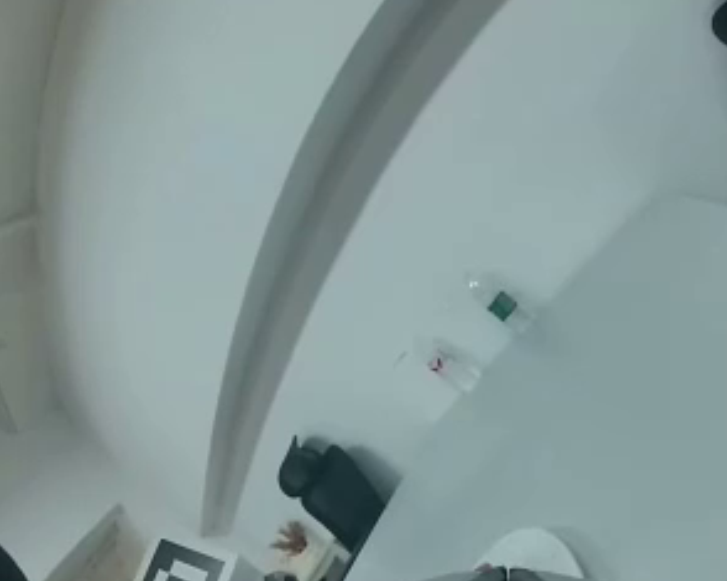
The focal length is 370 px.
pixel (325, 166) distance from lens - 109.4 centimeters
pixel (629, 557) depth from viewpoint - 11.6 centimeters
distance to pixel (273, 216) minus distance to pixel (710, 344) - 91.4 centimeters
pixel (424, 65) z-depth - 90.9 centimeters
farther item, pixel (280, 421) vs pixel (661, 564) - pixel (280, 421)
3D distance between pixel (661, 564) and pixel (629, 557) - 2.2 centimeters
